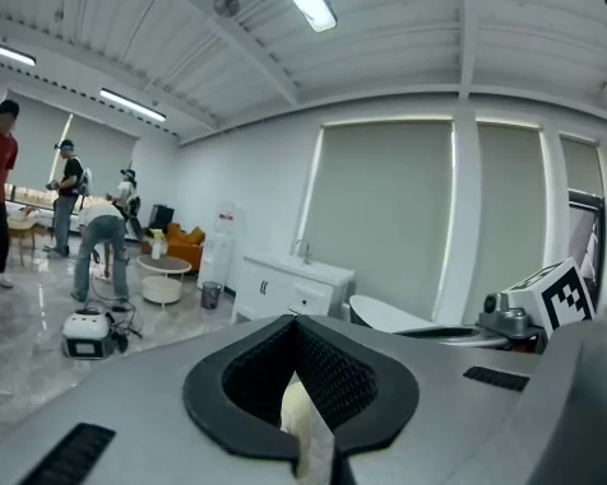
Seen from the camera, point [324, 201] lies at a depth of 217 centimetres.
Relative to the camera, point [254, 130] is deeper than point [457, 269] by 128 centimetres.
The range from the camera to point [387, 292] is 180 centimetres.
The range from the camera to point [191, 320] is 168 centimetres.
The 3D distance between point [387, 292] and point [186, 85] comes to 376 centimetres.
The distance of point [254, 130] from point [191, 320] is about 283 centimetres.
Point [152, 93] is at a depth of 193 centimetres.
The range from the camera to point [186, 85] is 200 centimetres.
